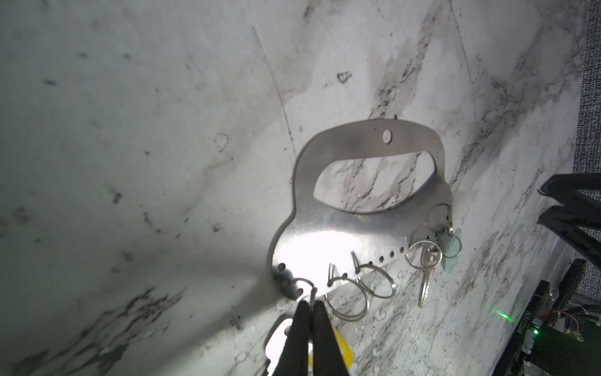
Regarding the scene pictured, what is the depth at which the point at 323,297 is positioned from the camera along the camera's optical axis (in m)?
0.116

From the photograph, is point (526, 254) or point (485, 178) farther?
point (526, 254)

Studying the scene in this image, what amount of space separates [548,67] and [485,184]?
0.169 meters

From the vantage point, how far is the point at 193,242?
7.8cm

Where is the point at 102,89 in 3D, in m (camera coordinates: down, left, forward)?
(-0.028, 0.059, 0.060)

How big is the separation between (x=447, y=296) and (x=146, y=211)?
23.6cm

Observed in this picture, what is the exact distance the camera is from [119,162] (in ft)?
0.211

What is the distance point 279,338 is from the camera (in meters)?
0.104

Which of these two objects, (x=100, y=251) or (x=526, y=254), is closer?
(x=100, y=251)

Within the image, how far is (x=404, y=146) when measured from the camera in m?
0.132

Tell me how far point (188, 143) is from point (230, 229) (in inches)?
1.32

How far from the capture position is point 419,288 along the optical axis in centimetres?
16.7

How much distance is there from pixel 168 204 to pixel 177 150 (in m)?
0.018

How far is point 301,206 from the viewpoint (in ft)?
0.328

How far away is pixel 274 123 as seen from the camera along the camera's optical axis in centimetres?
8.7

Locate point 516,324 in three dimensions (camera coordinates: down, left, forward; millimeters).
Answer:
(201, -340, 344)

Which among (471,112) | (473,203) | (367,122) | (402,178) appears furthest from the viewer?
(473,203)
